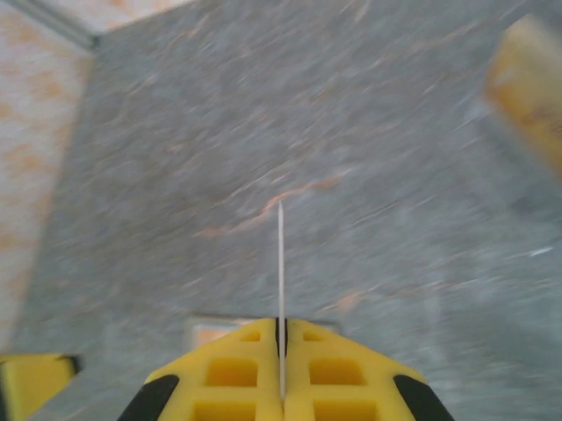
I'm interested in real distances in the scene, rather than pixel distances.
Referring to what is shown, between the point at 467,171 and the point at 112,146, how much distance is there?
465 millimetres

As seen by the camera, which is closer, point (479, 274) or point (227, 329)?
point (479, 274)

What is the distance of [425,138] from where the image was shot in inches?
10.18

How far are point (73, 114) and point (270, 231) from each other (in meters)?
0.491

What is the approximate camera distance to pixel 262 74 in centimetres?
36.6

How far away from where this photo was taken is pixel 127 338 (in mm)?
390

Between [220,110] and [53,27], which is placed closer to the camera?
[220,110]

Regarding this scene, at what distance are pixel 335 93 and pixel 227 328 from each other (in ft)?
0.778

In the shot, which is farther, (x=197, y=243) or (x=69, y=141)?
(x=69, y=141)

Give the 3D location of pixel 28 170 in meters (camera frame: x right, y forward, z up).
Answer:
(-0.448, 0.595, 0.065)

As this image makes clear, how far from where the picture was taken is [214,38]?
0.427 metres

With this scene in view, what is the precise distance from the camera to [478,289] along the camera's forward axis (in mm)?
219

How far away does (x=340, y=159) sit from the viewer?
294 mm

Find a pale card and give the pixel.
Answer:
[281,254]

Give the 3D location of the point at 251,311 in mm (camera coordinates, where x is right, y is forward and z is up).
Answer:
(-30, 308, -94)

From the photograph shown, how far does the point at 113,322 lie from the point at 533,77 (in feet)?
1.495

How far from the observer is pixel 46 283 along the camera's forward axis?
0.516 m

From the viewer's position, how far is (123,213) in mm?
448
